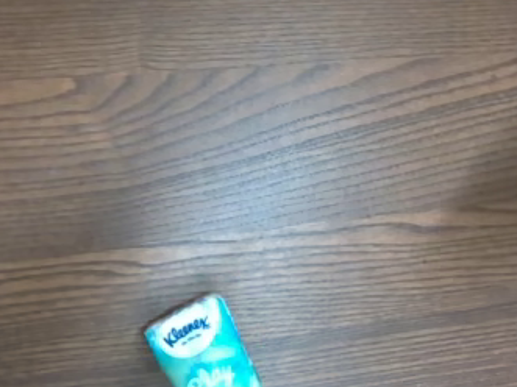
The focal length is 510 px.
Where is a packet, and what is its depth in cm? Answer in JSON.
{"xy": [194, 339], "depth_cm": 30.3}
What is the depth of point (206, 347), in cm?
30.2
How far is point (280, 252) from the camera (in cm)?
35.3
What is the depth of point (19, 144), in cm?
34.1
